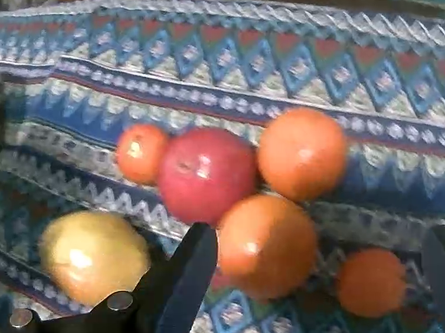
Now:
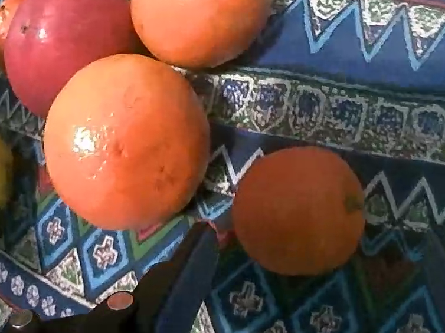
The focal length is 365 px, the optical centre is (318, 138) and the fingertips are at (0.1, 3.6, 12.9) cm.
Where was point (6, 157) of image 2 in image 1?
[145, 247]
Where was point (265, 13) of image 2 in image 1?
[343, 166]
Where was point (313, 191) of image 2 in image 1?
[383, 272]
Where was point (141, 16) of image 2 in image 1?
[270, 169]
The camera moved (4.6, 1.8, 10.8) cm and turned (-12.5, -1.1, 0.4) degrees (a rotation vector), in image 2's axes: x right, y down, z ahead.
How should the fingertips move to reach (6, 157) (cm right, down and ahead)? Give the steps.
Same point in image 1: (145, 247)
Lens distortion: too large to triangulate
Depth by eye: about 14.1 cm
Right of the camera: about -16.6 cm
Down from the camera: about 1.0 cm
Offset = (right, down, depth) - fingertips = (-16.6, 1.0, 14.1) - (0.1, 3.6, 12.9) = (-16.7, -2.6, 1.2) cm
Would the fingertips close on that exact spot? no
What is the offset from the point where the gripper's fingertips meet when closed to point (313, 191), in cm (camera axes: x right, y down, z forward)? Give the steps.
Same point in image 1: (383, 272)
Lens distortion: too large to triangulate
Depth by eye: about 11.1 cm
Right of the camera = (x - centre x) * depth / focal length = (313 - 318) * 11.1 / 365 = -0.2 cm
Down from the camera = (y - centre y) * depth / focal length = (191 - 138) * 11.1 / 365 = 1.6 cm
Offset = (right, down, depth) - fingertips = (-0.2, 1.6, 11.1) - (0.1, 3.6, 12.9) = (-0.3, -2.0, -1.8) cm
Would the fingertips close on that exact spot? no
